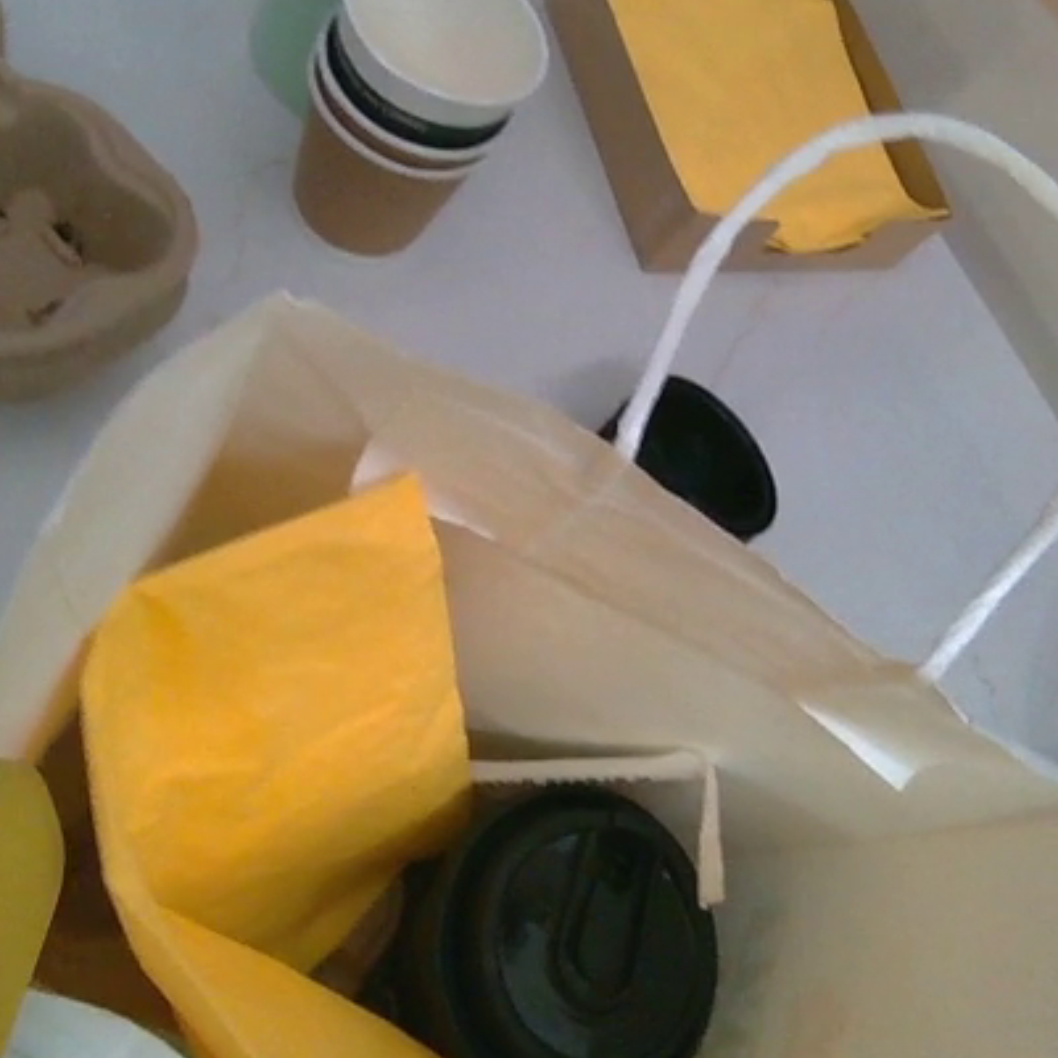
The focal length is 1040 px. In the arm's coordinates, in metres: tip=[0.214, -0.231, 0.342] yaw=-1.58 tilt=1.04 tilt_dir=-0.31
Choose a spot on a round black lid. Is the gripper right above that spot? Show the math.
Round black lid: at (581, 943)
Going straight down, the gripper lands at: (196, 939)
Error right in the picture ≈ 0.100 m
Error up in the picture ≈ 0.000 m
Picture right, in the arm's axes = (cos(yaw), sin(yaw)) = (cos(-1.58), sin(-1.58)) = (-0.009, -1.000)
Picture up, in the arm's axes = (-sin(yaw), cos(yaw)) = (1.000, -0.009)
Move = error right × picture right + error up × picture up = 0.100 × (-0.009, -1.000) + 0.000 × (1.000, -0.009) = (-0.001, -0.100) m
Goal = tip + move = (0.214, -0.231) + (-0.001, -0.100) = (0.213, -0.331) m
Distance to move = √((-0.001)² + (-0.100)²) = 0.100 m
Lined up (within 0.02 m)? 0.100 ≥ 0.02, so no
